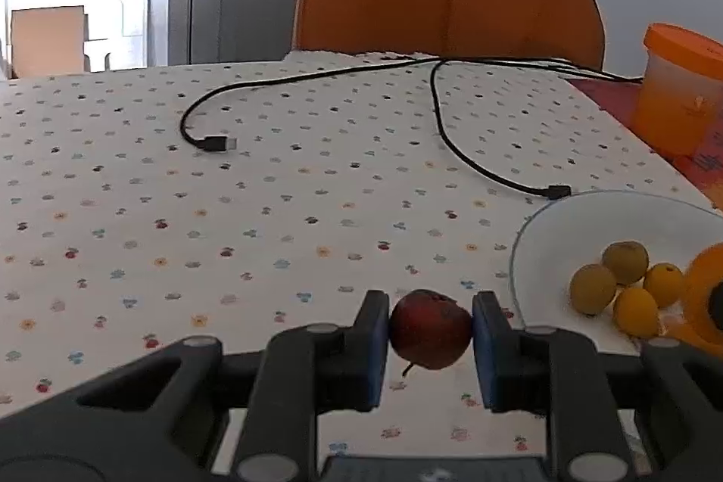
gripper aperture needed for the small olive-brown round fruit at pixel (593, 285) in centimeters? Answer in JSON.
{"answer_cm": 2.8}
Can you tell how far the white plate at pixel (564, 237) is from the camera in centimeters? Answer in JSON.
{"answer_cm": 30.9}
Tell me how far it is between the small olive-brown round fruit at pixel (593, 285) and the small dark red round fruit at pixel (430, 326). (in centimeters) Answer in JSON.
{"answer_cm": 17.6}
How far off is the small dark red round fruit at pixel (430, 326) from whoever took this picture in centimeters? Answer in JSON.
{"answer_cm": 13.0}
